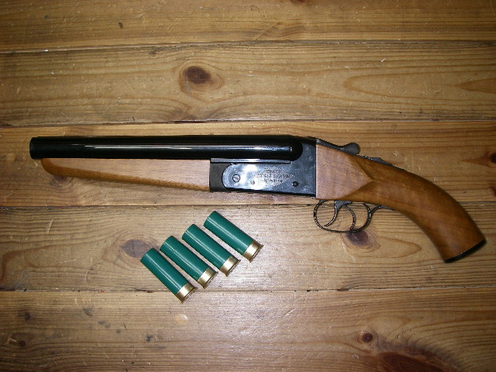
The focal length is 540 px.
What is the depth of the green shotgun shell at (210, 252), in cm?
58.7
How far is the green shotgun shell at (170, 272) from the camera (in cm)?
58.5
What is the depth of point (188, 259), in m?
0.575
